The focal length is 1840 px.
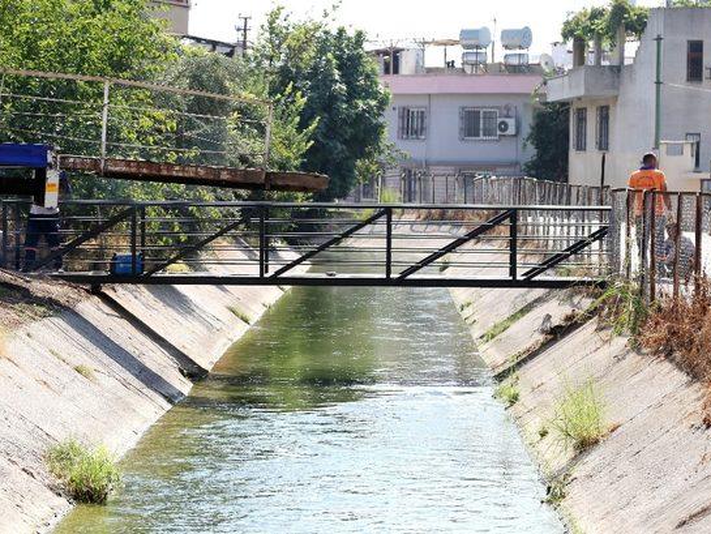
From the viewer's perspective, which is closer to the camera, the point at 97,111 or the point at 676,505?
the point at 676,505

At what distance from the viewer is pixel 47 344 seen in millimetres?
24139

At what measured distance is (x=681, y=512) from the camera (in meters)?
14.5

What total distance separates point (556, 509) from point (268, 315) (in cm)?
2434

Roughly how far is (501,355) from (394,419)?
266 inches

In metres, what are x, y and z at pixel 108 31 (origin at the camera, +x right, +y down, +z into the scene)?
(-4.41, -4.20, 32.95)

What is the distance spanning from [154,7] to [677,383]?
24365 mm

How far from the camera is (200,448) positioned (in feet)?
72.1

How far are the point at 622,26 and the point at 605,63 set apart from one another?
654 centimetres

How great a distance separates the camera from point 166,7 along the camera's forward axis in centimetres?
4017

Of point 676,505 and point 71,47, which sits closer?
point 676,505

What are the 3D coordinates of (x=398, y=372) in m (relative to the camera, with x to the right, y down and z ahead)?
(0.71, 1.73, 30.26)

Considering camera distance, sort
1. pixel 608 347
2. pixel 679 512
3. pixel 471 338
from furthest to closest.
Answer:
pixel 471 338 > pixel 608 347 > pixel 679 512

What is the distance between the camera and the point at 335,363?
31.6 metres

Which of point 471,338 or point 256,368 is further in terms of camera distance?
point 471,338

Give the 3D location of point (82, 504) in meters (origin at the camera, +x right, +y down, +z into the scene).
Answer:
(-2.66, 2.31, 17.94)

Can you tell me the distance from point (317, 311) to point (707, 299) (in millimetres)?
23436

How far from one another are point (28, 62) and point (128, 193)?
3844 millimetres

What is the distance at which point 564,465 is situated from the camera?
64.0 feet

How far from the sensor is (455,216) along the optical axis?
72054mm

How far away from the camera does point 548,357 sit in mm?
27663

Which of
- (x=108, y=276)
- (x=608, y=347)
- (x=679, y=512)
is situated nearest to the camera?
(x=679, y=512)

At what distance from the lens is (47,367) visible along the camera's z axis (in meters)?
22.7
